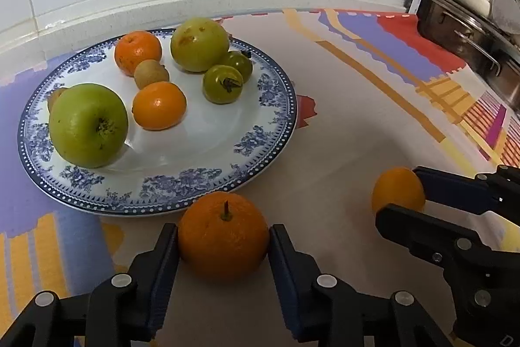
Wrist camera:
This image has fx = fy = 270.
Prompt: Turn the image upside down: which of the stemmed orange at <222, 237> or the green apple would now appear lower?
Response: The green apple.

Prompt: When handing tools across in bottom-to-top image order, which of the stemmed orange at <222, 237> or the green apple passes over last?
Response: The green apple.

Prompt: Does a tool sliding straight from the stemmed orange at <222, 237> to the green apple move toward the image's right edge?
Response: No.

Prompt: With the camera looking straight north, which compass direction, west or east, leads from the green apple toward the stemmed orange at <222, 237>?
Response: East.

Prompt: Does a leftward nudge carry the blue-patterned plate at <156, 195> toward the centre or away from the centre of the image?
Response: Away from the centre.

